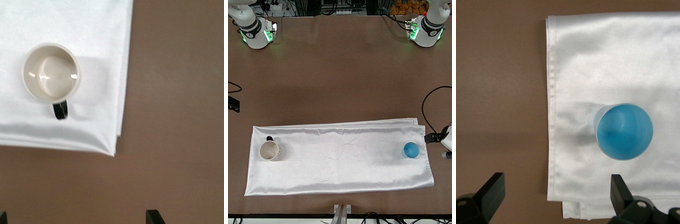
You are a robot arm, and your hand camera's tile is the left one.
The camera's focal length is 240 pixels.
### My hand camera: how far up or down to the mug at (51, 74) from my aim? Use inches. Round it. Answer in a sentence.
The mug at (51, 74) is 5in up.

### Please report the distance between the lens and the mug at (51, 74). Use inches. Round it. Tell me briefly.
Maybe 18in.

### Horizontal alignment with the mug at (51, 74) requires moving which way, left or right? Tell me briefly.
Left, no doubt.

